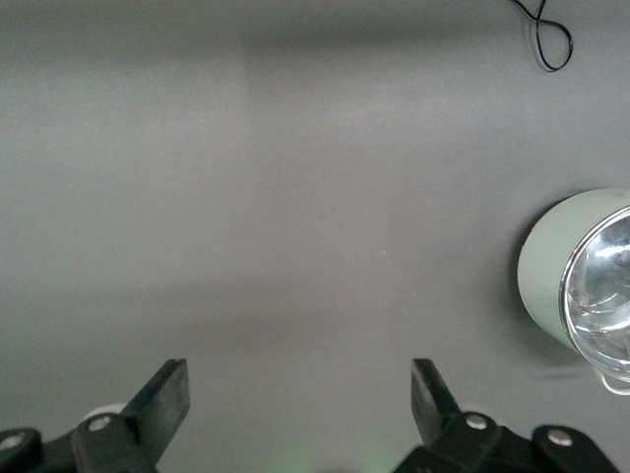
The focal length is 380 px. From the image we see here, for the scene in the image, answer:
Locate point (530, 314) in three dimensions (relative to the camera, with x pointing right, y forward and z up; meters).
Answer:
(0.334, 0.595, -0.121)

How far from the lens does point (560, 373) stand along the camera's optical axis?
0.639 meters

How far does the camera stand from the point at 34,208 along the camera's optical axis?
605mm

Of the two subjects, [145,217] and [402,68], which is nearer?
[402,68]

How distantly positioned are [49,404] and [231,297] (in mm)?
391

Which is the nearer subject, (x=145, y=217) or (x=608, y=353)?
(x=608, y=353)

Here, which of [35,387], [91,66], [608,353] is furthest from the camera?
[35,387]

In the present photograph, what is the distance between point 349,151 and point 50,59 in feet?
1.536

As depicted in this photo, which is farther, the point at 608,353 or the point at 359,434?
the point at 359,434

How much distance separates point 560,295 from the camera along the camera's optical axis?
0.485m

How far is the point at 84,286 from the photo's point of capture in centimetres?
62.8

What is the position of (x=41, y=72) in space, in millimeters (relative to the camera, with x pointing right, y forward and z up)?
(-415, 567, 249)

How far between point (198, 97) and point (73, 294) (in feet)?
1.268

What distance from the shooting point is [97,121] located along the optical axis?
57.9cm

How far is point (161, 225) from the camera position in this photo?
606mm

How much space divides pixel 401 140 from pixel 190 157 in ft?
1.060

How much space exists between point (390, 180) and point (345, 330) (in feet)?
0.835

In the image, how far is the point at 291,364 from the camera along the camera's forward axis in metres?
0.645

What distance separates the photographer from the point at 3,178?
1.962 feet

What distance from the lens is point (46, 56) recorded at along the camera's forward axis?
1.848 ft

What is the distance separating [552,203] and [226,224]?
510 millimetres

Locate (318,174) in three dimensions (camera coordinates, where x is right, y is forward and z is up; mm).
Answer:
(1, 586, 97)

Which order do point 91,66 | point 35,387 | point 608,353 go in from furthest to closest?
point 35,387 → point 91,66 → point 608,353
